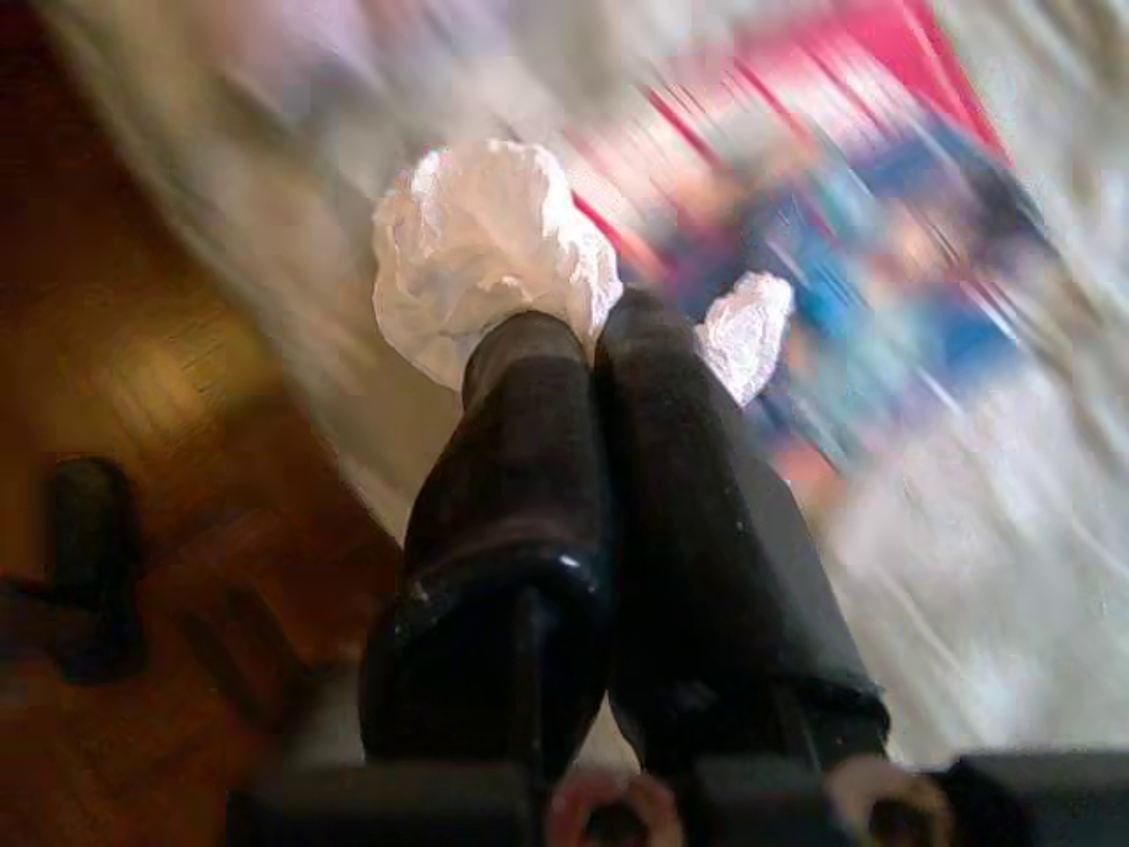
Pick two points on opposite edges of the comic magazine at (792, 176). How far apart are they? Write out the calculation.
True size ~ 14.1 cm
Endpoints: (720, 47), (927, 415)
Size in pixels = sqrt((927 - 720)**2 + (415 - 47)**2) = 422 px
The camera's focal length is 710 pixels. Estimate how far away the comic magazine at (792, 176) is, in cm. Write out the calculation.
Distance from the camera = focal length * true size / size in pixels = 710 * 14.1 / 422 = 23.7 cm
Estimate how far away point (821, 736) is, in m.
0.068
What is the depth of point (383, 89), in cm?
22.2
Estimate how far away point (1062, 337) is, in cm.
25.0
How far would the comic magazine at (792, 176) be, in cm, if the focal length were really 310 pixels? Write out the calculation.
Distance from the camera = focal length * true size / size in pixels = 310 * 14.1 / 422 = 10.4 cm
